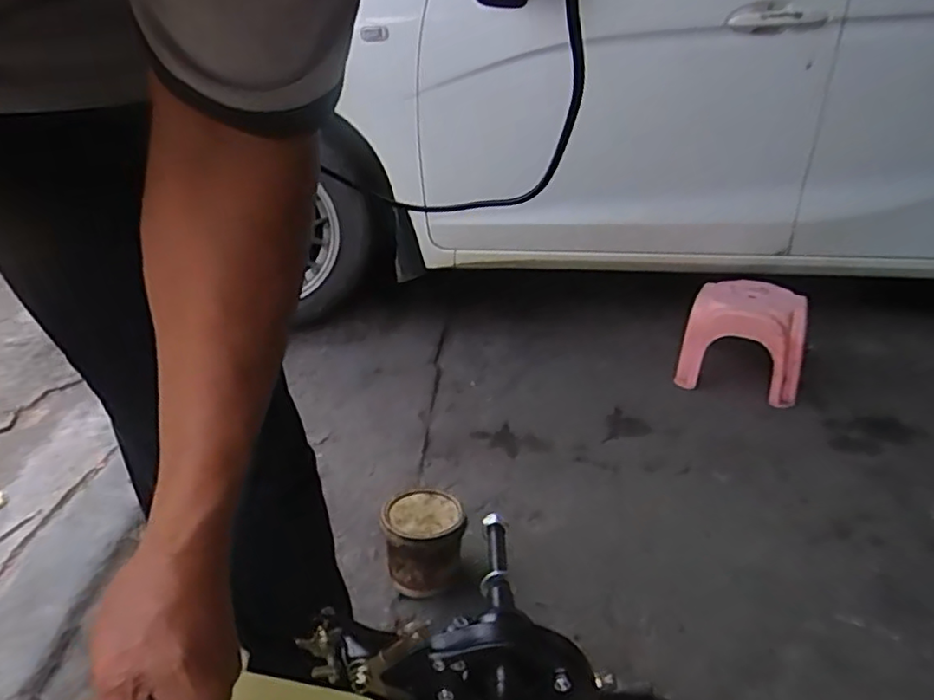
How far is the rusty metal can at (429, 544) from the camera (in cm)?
93.8
